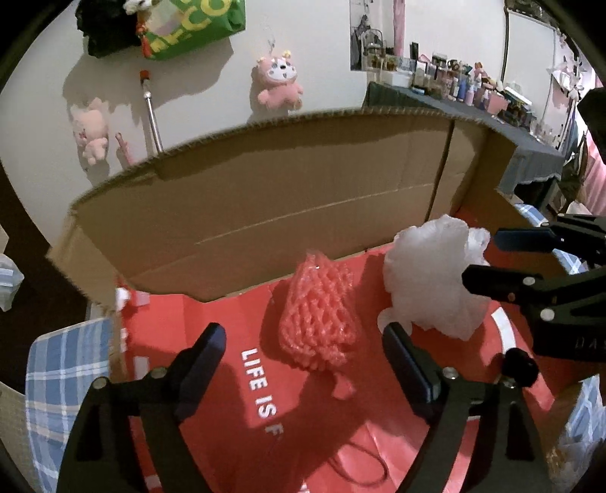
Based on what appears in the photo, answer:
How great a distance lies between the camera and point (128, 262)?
0.145 meters

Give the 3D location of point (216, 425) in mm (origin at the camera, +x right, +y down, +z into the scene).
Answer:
(-64, 119, 132)

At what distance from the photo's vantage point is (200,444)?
0.380 ft

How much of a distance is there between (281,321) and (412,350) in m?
0.085

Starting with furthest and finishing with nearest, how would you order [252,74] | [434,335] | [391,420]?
[252,74]
[434,335]
[391,420]

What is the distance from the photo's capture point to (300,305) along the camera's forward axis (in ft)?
0.476

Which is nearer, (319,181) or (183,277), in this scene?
(319,181)

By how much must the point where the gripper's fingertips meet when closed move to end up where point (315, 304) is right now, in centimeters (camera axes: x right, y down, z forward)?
(0.8, -0.9, 1.5)

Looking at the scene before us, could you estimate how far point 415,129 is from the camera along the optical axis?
0.144 m

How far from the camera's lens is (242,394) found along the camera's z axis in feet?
0.499

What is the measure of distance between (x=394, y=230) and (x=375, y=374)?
14.8 cm

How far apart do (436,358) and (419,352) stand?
4.19 inches

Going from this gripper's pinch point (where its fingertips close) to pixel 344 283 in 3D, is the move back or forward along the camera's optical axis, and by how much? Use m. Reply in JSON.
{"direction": "forward", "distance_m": 0.035}

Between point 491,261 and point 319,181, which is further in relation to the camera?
point 491,261

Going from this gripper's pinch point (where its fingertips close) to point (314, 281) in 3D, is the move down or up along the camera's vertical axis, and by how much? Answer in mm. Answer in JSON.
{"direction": "up", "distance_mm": 23}

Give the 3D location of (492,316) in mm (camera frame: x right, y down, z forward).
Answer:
(190, 54, 173)

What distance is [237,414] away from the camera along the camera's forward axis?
14.1 cm

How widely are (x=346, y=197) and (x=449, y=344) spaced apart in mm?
154

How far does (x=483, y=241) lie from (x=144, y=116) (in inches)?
41.26

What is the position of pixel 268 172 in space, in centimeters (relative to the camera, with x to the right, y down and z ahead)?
(-2.3, -5.8, 14.0)

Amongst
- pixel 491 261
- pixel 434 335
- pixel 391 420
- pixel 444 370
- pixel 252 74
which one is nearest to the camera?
pixel 444 370

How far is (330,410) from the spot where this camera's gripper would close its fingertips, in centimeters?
7.4

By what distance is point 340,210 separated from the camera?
0.616 feet

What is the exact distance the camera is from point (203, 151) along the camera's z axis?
4.48 inches

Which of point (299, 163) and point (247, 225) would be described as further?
point (247, 225)

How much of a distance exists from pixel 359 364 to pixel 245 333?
9.5cm

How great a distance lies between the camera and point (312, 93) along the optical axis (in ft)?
2.588
